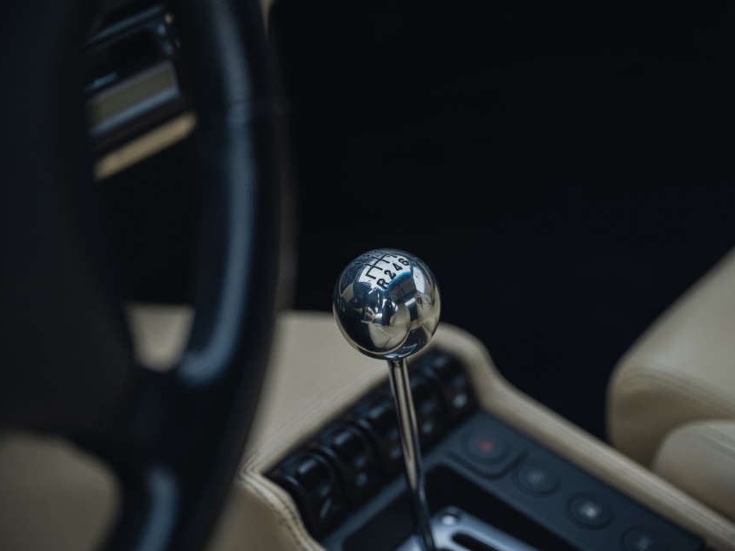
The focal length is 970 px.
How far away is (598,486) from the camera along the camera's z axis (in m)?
0.77

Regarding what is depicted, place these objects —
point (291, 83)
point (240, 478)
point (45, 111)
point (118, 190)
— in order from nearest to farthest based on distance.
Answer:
point (45, 111) < point (240, 478) < point (118, 190) < point (291, 83)

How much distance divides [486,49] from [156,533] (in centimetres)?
140

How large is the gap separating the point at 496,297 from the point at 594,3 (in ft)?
1.77

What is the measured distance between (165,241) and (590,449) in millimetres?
686

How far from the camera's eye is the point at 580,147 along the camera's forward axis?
1786 millimetres

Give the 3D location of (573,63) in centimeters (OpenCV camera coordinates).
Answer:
(37, -38, 172)

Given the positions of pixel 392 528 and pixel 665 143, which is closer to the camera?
pixel 392 528

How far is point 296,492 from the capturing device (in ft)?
2.32

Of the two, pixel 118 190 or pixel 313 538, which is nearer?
pixel 313 538

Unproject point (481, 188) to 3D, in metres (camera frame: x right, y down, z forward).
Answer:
(0.21, -0.16, 1.76)

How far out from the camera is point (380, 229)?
5.65 ft

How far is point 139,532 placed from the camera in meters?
0.42

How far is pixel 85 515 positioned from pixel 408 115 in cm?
114

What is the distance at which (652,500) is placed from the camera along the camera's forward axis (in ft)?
2.44

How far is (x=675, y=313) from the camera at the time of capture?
2.90 ft

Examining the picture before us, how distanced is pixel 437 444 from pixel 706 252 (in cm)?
99

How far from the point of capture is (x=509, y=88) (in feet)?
5.68

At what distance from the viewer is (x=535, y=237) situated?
5.56 feet

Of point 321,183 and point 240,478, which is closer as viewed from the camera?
point 240,478

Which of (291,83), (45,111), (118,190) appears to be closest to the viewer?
(45,111)

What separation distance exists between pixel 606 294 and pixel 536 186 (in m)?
0.29

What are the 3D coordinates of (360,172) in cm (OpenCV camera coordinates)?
(-1, -19, 174)
